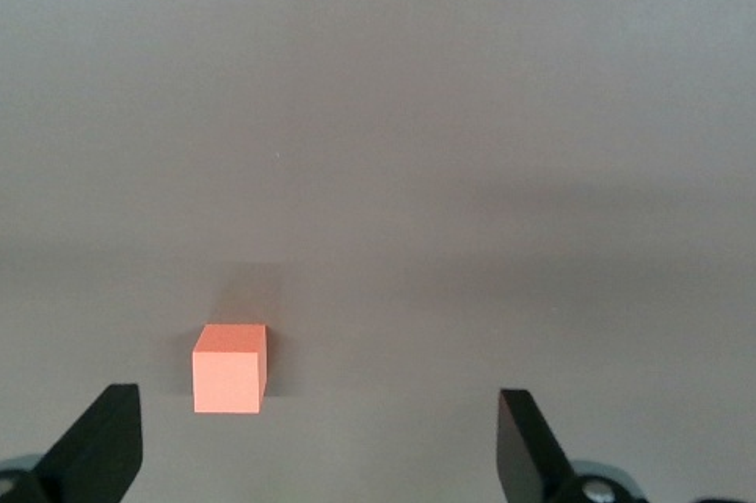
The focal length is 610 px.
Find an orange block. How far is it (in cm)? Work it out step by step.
Pixel: (229, 353)
Endpoints: (228, 325), (228, 412)
Size in pixels = 412 − 325 = 87 px
Real size ≈ 8.2 cm
Depth = focal length × real size ÷ size in pixels = 610 × 8.2 ÷ 87 = 57.5 cm
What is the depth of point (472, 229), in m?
0.595
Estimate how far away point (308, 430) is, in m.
0.638
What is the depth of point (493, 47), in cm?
55.6
